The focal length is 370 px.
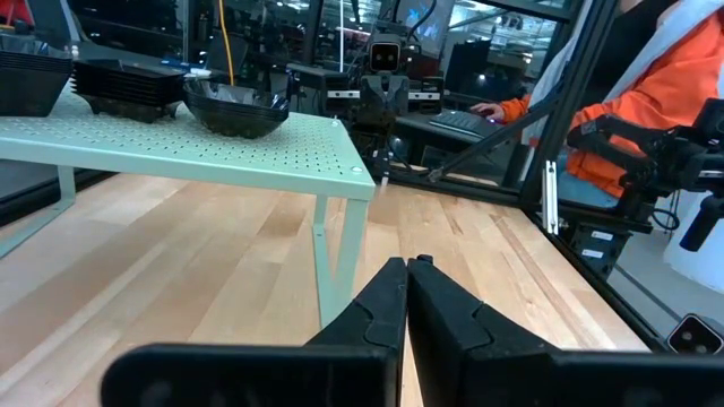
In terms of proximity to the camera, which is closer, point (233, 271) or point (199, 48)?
point (233, 271)

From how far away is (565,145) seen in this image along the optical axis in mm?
763

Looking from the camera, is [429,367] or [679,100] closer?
[429,367]

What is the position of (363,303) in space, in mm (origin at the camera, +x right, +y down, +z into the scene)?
(0, 19, 73)

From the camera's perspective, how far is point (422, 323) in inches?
3.25

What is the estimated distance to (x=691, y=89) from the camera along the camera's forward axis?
2.490 feet

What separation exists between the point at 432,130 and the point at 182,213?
0.853 meters

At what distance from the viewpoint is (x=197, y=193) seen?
0.522 metres

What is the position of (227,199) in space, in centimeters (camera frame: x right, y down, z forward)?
(-19.7, -1.1, 52.4)

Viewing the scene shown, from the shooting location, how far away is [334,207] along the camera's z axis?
581 mm

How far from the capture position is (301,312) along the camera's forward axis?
0.342 metres

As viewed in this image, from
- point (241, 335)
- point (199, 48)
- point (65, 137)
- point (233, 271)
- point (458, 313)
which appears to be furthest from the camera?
point (199, 48)

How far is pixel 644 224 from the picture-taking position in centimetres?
81.0

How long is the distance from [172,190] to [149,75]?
0.251 metres

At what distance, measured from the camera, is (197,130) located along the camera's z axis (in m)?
0.298

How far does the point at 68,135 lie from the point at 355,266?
0.209 m

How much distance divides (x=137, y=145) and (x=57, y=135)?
0.044m

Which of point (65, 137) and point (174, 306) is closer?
point (65, 137)

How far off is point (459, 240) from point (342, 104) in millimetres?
279

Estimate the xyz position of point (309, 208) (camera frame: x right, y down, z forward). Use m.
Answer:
(-0.085, 0.002, 0.554)

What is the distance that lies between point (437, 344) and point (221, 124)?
0.883 ft

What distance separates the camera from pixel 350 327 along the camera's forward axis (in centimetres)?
6.4

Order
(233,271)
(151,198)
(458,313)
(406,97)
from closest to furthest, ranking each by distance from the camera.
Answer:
1. (458,313)
2. (233,271)
3. (151,198)
4. (406,97)
